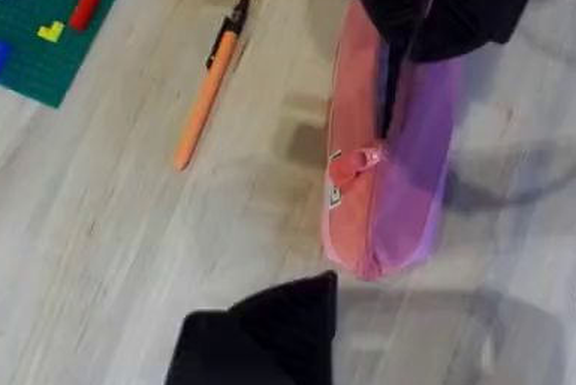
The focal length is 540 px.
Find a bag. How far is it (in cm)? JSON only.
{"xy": [386, 176], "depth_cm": 31.1}
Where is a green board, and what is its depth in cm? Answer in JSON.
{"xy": [44, 63], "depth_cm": 43.2}
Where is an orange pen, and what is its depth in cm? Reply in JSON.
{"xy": [219, 59], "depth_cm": 41.9}
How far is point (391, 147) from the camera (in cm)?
31.3
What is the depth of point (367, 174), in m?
0.31
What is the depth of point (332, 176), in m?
0.32
